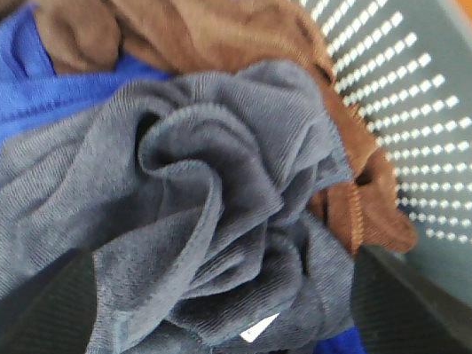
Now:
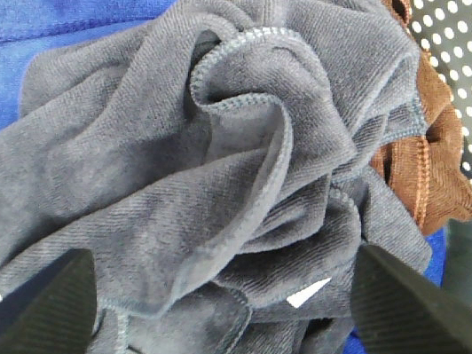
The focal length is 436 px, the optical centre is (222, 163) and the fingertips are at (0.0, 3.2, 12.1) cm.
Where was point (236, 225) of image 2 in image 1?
[166, 278]
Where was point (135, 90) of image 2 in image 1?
[86, 164]
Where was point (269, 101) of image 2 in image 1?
[201, 167]
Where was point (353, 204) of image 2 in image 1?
[293, 246]
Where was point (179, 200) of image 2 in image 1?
[129, 257]
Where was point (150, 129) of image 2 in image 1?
[106, 193]
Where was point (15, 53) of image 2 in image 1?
out of view
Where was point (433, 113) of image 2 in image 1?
[360, 160]
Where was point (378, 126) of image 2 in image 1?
[308, 176]
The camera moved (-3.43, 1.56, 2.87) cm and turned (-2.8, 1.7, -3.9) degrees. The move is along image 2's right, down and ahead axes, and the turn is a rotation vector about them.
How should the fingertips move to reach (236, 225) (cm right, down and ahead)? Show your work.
In image 1: (166, 278)
Lens distortion: small
Corrected for the turn = (166, 278) rotated by (2.8, -1.7, 3.9) degrees = (147, 251)
Disparity in x = 147 - 236 = -89 px
Pixels from centre = 147 - 222 = -75 px
Depth = (focal length · move right - pixels from centre · move ahead) / disparity = (436 · (-3.43) - (-75) · 2.87) / (-89) = (-1495.48 - (-215.25)) / (-89) = -1280.23 / (-89) = 14.4 cm
Right of the camera = (x - centre x) · depth / focal length = (236 - 222) · 14.4 / 436 = 0.5 cm
Down from the camera = (y - centre y) · depth / focal length = (225 - 163) · 14.4 / 436 = 2.0 cm
From the fingertips = (right, down, depth) - fingertips = (0.5, 2.0, 14.4) - (0.0, 3.2, 12.1) = (0.5, -1.2, 2.3) cm
Between the fingers? no
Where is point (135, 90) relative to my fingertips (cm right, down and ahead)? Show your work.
In image 1: (86, 164)
Lens distortion: small
Corrected for the turn = (86, 164) rotated by (2.8, -1.7, 3.9) degrees = (72, 133)
Disparity in x = 72 - 135 = -63 px
Pixels from centre = 72 - 222 = -150 px
Depth = (focal length · move right - pixels from centre · move ahead) / disparity = (436 · (-3.43) - (-150) · 2.87) / (-63) = (-1495.48 - (-430.5)) / (-63) = -1064.98 / (-63) = 16.9 cm
Right of the camera = (x - centre x) · depth / focal length = (135 - 222) · 16.9 / 436 = -3.4 cm
Down from the camera = (y - centre y) · depth / focal length = (90 - 163) · 16.9 / 436 = -2.8 cm
From the fingertips = (right, down, depth) - fingertips = (-3.4, -2.8, 16.9) - (0.0, 3.2, 12.1) = (-3.4, -6.0, 4.8) cm
Between the fingers? no
